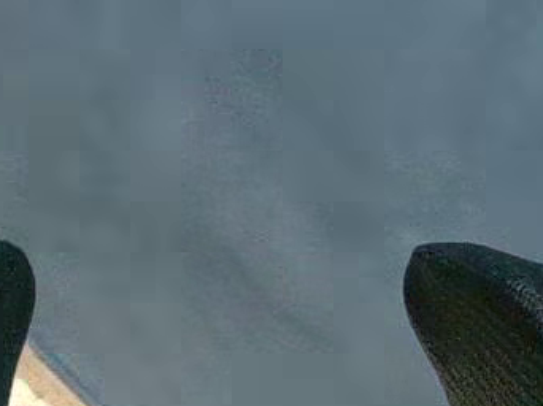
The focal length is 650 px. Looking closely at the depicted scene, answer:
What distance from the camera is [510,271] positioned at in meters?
0.085

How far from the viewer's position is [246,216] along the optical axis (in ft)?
1.493

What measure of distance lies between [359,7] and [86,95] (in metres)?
0.270

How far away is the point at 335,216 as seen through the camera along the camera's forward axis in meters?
0.405

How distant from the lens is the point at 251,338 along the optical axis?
1.659 ft

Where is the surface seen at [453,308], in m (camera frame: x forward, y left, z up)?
(0.093, -0.025, -0.015)

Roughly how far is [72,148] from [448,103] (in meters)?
0.356

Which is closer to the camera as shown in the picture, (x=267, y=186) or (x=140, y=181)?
(x=267, y=186)

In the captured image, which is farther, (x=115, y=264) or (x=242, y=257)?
(x=115, y=264)

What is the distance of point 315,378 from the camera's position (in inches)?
18.68

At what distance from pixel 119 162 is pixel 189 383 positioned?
0.226 meters

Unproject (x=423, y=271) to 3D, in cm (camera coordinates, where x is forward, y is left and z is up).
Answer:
(10.3, -2.3, -1.1)

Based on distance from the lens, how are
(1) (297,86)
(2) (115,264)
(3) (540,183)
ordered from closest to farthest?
1. (3) (540,183)
2. (1) (297,86)
3. (2) (115,264)

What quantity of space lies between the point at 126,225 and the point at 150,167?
0.082 m

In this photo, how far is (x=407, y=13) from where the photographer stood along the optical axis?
1.073ft

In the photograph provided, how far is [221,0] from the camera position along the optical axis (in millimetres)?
396

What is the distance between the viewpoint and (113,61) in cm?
48.3

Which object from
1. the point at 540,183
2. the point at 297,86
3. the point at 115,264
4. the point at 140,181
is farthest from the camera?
the point at 115,264

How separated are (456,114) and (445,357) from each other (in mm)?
254

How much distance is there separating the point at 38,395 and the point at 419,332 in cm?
85.5

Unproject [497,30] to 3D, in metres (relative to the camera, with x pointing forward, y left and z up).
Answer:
(0.305, -0.100, 0.077)

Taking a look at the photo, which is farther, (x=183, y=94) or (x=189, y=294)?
(x=189, y=294)

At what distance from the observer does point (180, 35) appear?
16.89 inches
